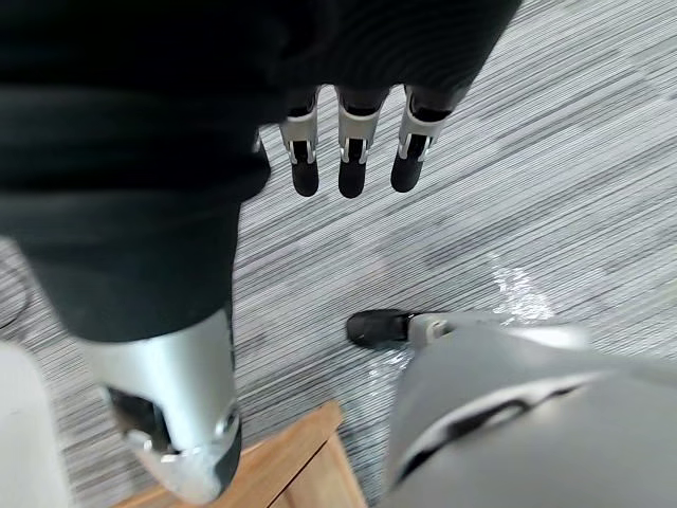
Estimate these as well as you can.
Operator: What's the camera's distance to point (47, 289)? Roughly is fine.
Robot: about 6 centimetres
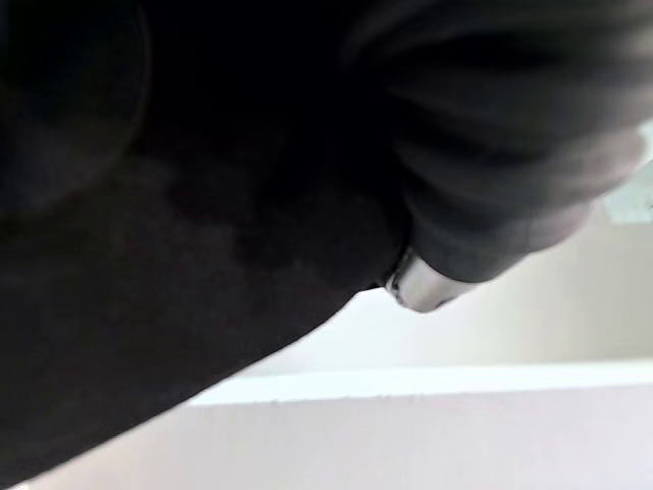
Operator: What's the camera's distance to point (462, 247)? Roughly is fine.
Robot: about 8 centimetres
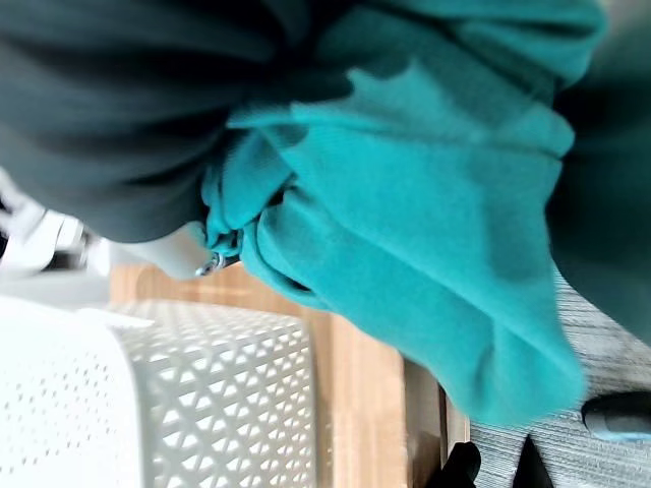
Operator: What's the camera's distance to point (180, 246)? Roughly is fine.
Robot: about 11 centimetres
